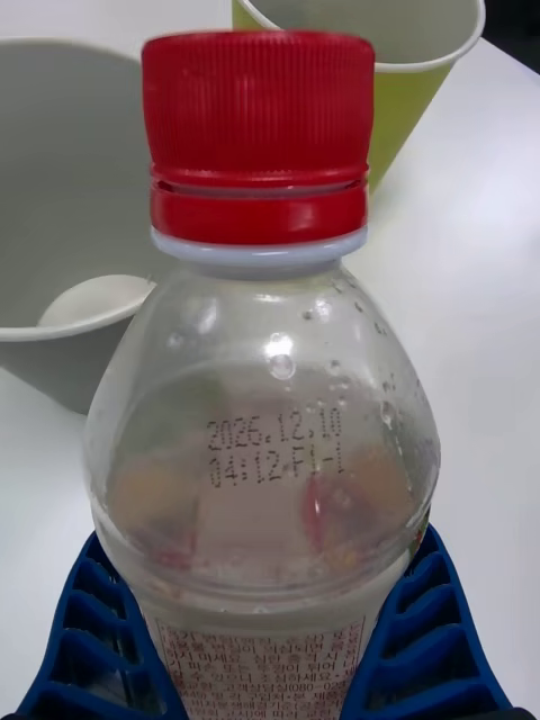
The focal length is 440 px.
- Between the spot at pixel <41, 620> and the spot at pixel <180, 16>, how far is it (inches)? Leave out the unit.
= 29.4
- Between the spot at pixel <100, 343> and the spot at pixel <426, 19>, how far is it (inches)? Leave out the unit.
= 16.2
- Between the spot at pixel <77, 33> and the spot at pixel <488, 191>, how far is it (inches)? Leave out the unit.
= 23.0
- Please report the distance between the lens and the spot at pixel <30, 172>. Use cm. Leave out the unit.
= 32.9
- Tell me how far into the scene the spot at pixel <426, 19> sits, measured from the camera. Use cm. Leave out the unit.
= 39.1
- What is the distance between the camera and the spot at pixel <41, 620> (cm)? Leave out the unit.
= 33.8
